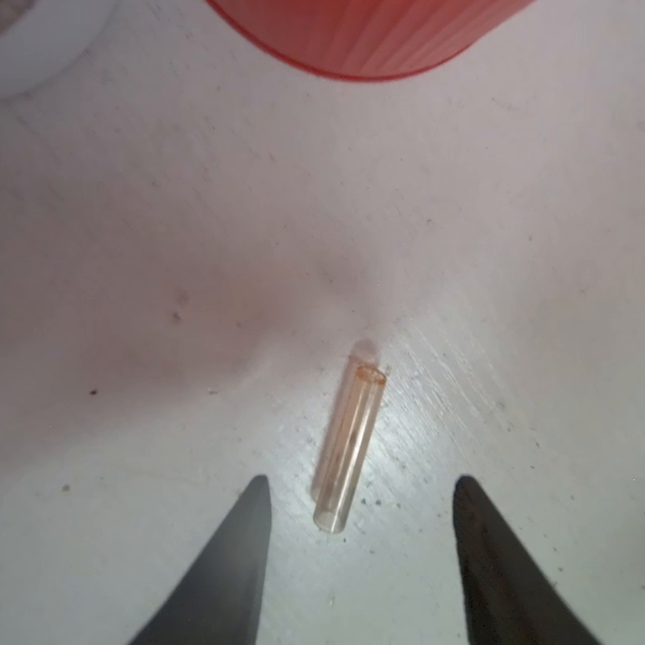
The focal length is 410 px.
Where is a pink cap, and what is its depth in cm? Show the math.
Location: (347, 443)
Edges: (321, 529), (370, 365)
Apparent size = √((370 − 321)² + (529 − 365)²) = 171 px
Actual size ≈ 5.3 cm
Distance = focal length × actual size / apparent size = 410 × 5.3 / 171 = 12.7 cm
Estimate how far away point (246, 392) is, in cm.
12.0
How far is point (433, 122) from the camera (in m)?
0.12
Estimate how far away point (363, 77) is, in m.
0.11
